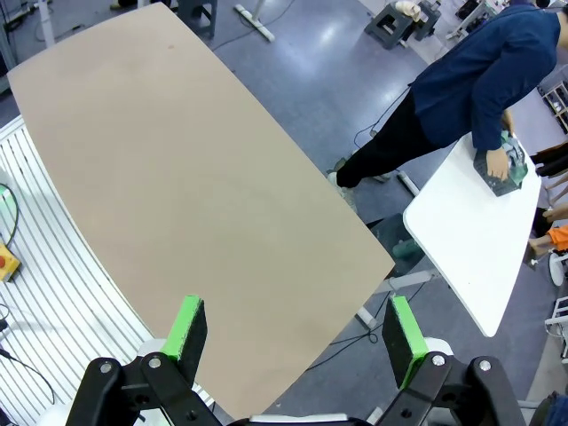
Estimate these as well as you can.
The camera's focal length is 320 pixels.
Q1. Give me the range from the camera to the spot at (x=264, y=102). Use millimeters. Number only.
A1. 2028

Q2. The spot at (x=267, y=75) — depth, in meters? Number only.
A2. 2.119

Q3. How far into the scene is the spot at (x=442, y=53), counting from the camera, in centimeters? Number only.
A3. 331.9

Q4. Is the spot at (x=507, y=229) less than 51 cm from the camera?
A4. no

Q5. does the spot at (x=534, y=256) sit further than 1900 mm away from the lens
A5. yes

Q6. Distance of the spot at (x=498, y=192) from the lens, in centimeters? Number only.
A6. 118.6

